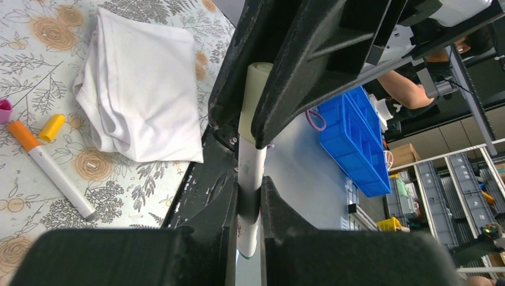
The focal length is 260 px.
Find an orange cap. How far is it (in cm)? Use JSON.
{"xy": [18, 129], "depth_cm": 25.0}
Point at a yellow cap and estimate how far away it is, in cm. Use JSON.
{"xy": [53, 125], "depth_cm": 27.1}
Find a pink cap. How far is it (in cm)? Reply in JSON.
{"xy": [6, 106], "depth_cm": 23.6}
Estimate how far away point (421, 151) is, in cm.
435.9
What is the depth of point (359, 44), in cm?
12.2
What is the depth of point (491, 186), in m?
3.337
